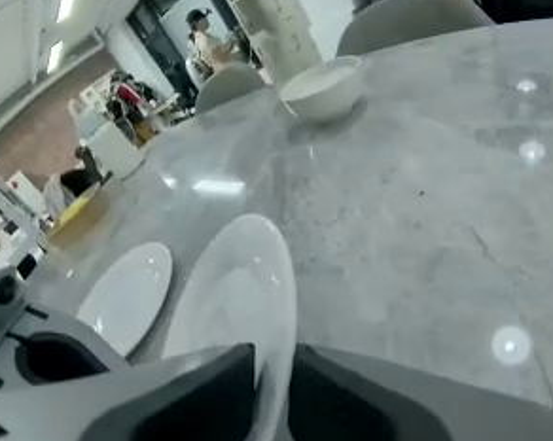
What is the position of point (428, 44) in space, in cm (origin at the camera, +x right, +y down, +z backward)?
(22.3, -25.5, -34.6)

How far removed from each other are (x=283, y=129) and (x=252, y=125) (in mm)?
89

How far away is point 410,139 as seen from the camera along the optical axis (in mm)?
231

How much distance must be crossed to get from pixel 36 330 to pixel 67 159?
18.264ft

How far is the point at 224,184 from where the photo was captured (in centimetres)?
34.6

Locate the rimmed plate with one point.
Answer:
(239, 303)

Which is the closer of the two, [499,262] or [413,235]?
[499,262]

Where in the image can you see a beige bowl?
(321, 91)

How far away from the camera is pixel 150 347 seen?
0.216m

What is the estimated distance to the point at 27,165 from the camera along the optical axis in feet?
13.000

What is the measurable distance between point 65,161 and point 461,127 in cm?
569.5

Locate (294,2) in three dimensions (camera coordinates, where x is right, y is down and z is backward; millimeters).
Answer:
(185, -2210, -2463)

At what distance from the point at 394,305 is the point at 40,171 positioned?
19.086 ft

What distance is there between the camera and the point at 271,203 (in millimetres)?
268

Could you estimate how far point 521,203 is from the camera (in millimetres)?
139

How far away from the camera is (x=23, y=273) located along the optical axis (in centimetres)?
135.8

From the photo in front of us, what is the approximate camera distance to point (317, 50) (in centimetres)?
271.7

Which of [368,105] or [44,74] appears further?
[44,74]

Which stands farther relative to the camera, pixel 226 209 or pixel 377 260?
pixel 226 209
